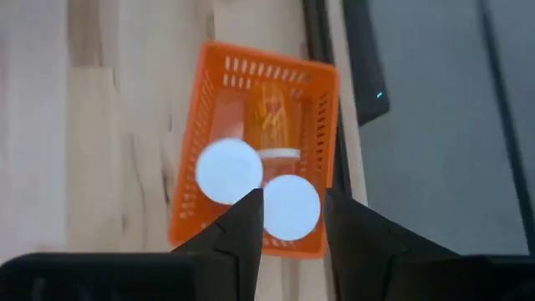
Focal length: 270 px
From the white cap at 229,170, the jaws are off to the right as seen in the photo.
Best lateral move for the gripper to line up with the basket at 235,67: left.
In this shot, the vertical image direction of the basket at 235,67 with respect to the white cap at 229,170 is up.
